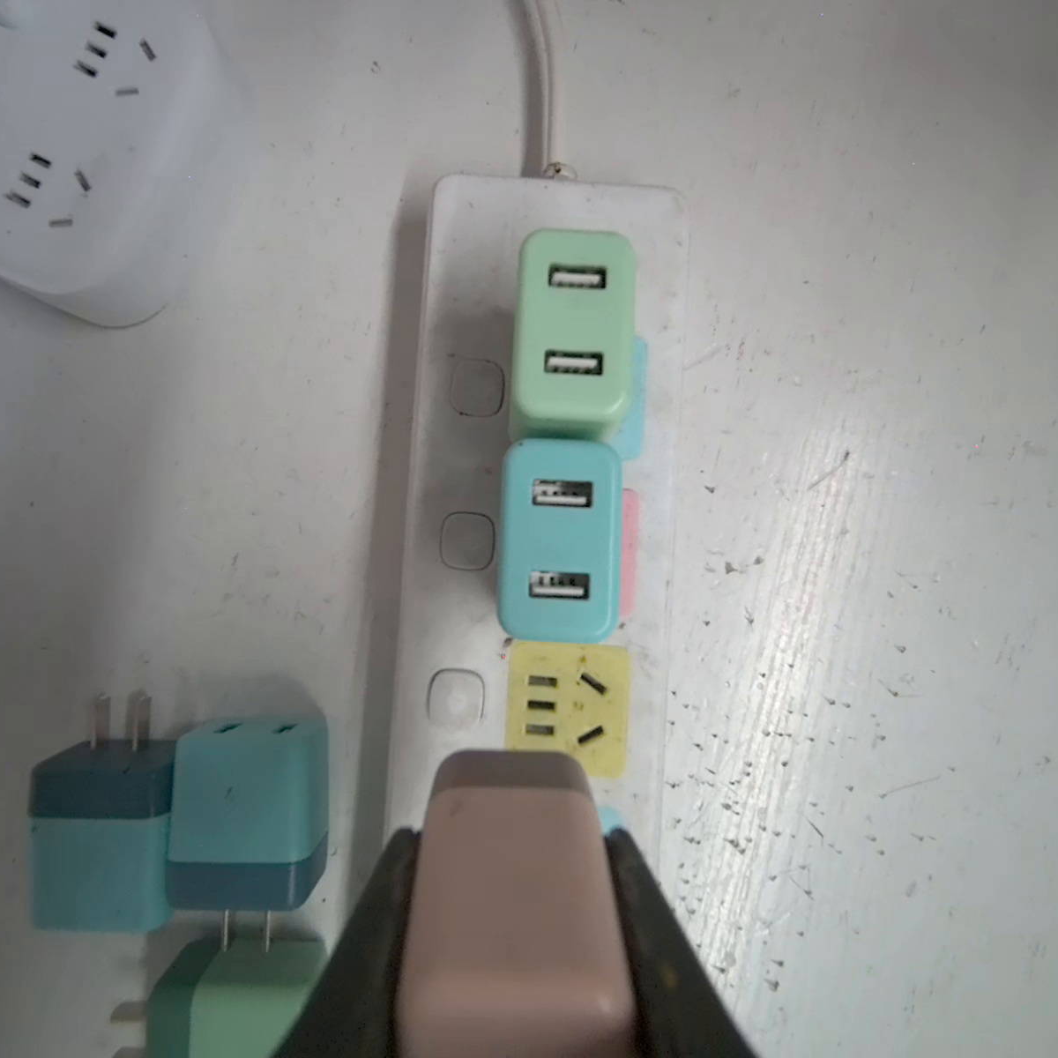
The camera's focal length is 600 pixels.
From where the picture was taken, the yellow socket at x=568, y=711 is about 0.169 m away.
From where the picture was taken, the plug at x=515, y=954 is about 0.062 m away.
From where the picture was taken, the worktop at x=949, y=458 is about 0.200 m away.
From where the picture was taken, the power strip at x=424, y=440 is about 0.173 m away.
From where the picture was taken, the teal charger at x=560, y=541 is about 0.126 m away.
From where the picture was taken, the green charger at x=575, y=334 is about 0.127 m away.
